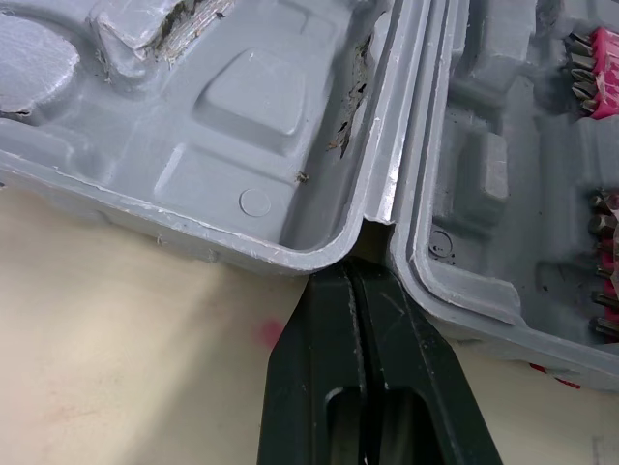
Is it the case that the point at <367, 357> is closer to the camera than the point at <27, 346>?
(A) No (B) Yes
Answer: B
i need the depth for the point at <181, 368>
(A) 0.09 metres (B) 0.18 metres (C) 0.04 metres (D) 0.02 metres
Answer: A
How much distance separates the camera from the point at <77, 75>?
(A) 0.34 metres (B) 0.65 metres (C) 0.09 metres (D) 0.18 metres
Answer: C
